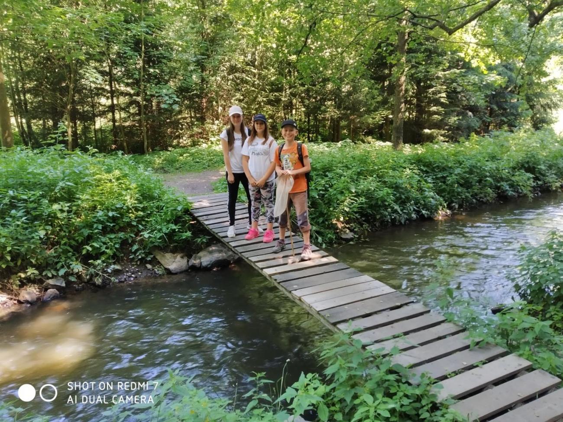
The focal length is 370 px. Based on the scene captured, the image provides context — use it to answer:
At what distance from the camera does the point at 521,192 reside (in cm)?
1281

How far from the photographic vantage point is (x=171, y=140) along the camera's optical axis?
1906 centimetres

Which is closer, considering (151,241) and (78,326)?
(78,326)

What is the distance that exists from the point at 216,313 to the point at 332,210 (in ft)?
14.1

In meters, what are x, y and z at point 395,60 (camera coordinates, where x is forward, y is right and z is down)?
(10.12, 3.14, -4.16)

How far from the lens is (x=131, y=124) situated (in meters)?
18.1

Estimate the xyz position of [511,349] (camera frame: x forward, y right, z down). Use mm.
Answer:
(3561, 2231, 1341)

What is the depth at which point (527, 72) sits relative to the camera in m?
10.2

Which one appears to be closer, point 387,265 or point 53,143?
point 387,265

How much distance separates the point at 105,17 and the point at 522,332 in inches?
524

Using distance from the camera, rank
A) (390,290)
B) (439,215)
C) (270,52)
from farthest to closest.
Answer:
(270,52) → (439,215) → (390,290)

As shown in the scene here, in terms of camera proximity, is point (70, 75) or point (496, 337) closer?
point (496, 337)

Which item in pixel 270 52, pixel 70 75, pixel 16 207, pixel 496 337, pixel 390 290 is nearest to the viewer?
pixel 496 337

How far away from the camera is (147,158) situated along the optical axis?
51.1ft

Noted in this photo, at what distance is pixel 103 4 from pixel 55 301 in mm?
13562

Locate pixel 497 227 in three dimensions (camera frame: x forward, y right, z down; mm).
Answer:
(9508, 5597, 438)

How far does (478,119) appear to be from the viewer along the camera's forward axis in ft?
64.9

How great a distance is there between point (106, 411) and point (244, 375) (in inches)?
56.9

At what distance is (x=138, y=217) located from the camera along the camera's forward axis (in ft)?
25.2

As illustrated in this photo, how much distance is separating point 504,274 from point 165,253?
644 cm

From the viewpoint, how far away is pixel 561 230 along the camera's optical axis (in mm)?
9023

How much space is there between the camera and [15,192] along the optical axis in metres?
6.73

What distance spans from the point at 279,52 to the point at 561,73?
19.6m
